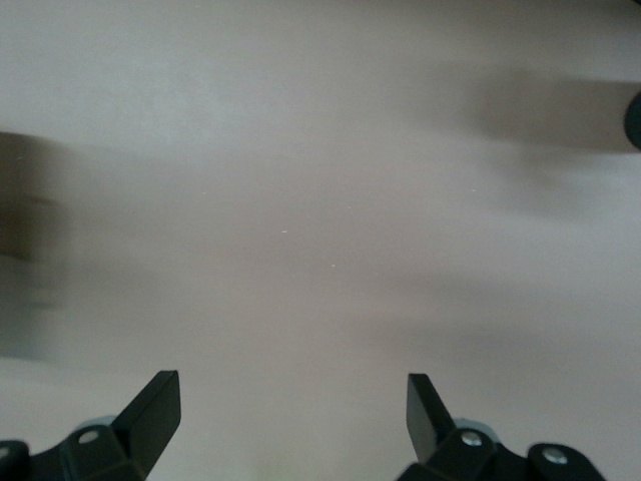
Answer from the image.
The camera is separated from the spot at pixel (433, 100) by five hundred forty-four millimetres.
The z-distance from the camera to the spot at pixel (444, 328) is six hundred five millimetres.
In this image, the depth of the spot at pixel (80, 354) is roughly six hundred twenty-seven millimetres.
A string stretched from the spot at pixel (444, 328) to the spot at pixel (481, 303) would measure sixty-nine millimetres.
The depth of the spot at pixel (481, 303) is five hundred ninety-six millimetres.
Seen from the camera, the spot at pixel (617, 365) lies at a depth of six hundred ten millimetres.
